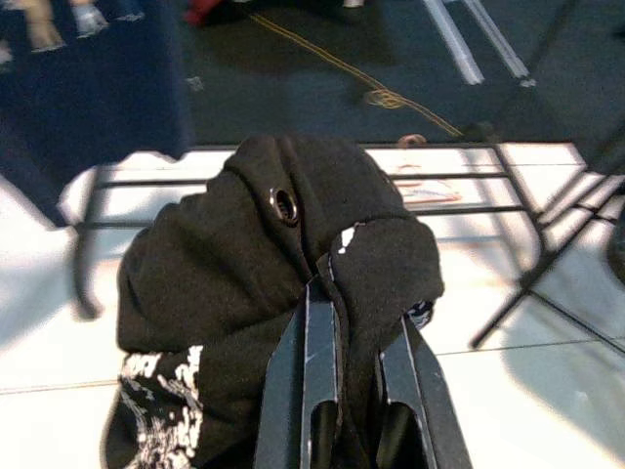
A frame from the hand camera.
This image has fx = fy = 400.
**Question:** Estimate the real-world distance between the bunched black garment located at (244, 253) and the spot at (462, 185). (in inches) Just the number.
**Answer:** 41.9

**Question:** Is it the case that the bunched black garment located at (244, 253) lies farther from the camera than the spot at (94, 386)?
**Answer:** No.

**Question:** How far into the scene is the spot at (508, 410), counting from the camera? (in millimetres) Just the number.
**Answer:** 767

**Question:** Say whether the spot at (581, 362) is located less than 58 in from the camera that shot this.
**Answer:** Yes.

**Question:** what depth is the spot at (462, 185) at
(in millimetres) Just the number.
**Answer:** 1086

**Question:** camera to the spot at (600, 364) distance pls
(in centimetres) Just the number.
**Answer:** 84.7

